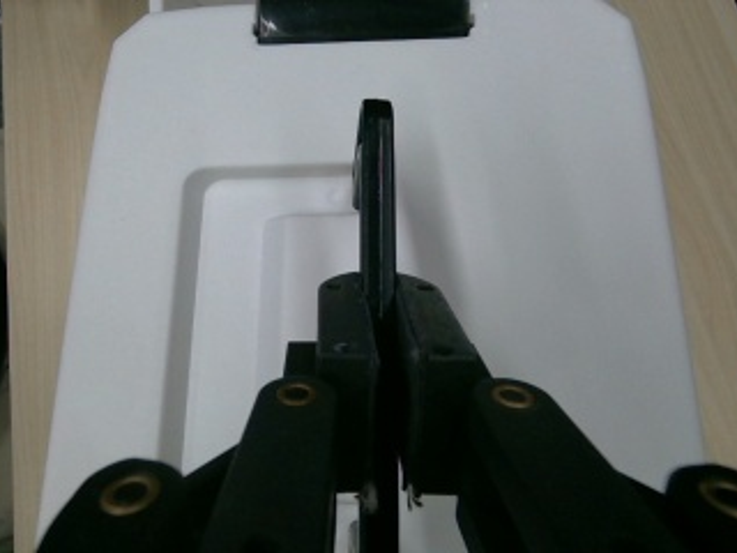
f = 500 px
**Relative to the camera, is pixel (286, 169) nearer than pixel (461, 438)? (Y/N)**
N

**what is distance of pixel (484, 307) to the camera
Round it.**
~0.12 m

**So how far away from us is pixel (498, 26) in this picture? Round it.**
~0.15 m

